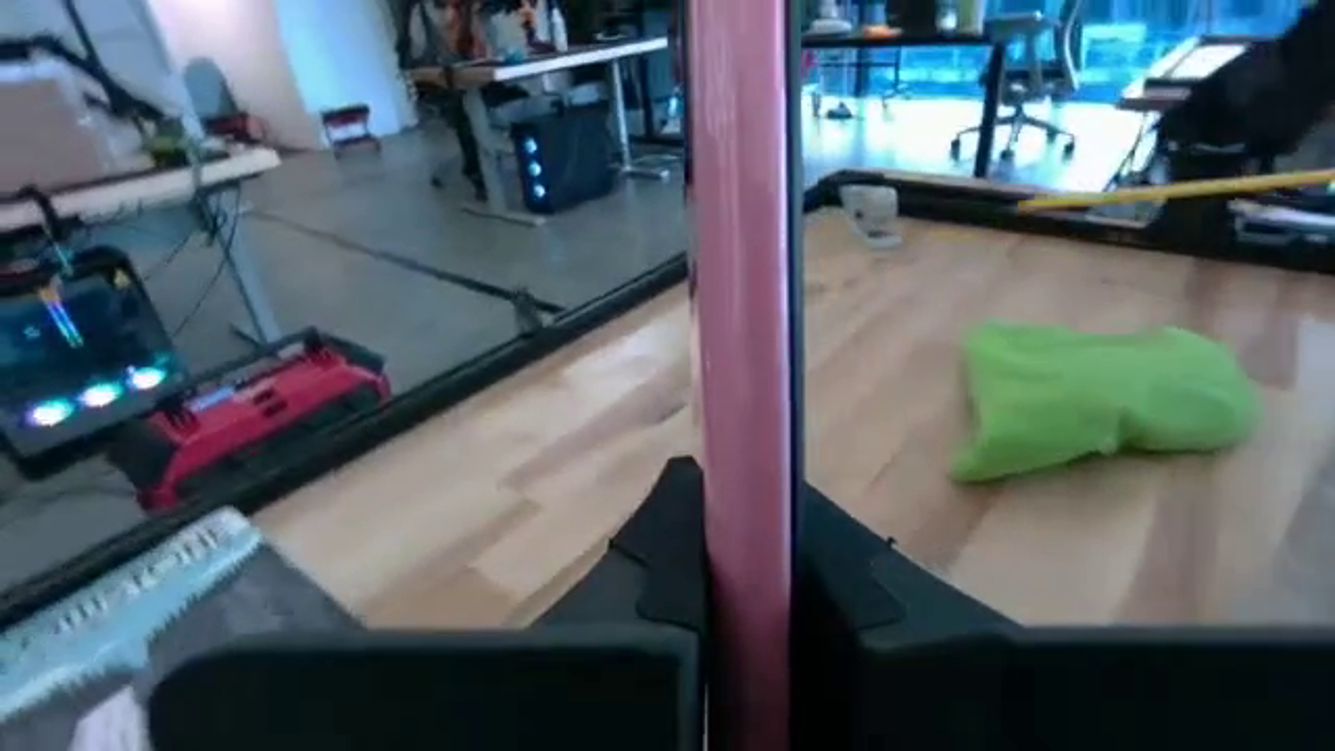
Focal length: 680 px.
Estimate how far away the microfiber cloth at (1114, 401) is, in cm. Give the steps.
Real size ~ 16.5 cm
Opposite edges: (973, 401), (1258, 401)
Size in the image = 1258 - 973 = 285 px
Distance = focal length * real size / size in the image = 680 * 16.5 / 285 = 39.4 cm
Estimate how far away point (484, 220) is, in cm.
338.0
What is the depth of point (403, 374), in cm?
209.5
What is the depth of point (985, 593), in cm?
32.4
